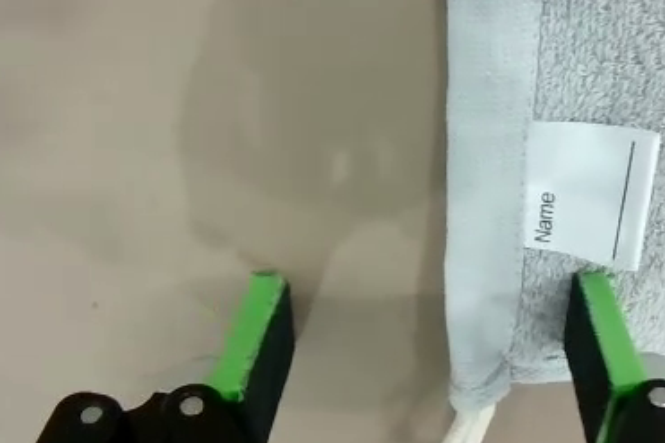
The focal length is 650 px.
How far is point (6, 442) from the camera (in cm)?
17.0
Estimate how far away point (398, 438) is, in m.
0.167
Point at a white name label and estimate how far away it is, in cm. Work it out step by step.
Position in the image: (588, 192)
Edge pixels: (526, 185), (649, 202)
Span in pixels = sqrt((649 - 526)**2 + (202 - 185)**2) = 124 px
True span ~ 2.7 cm
Depth = focal length * true span / span in pixels = 650 * 2.7 / 124 = 14.2 cm
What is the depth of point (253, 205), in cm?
13.7
